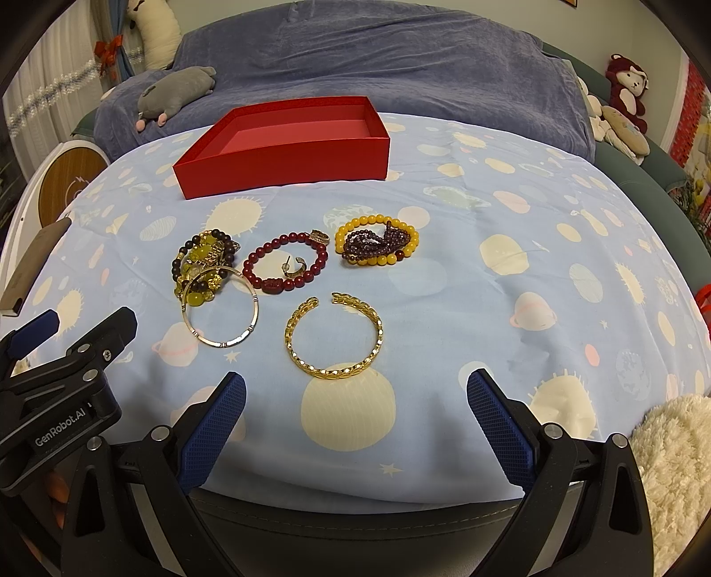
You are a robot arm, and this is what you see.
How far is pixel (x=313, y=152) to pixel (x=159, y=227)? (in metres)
0.187 m
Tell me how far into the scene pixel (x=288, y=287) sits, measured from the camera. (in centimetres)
18.7 cm
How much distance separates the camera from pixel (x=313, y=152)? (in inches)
9.7 in
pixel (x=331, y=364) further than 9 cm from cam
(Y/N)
Y
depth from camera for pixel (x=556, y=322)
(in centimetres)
16.1 cm
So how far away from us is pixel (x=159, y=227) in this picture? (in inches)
9.4 in
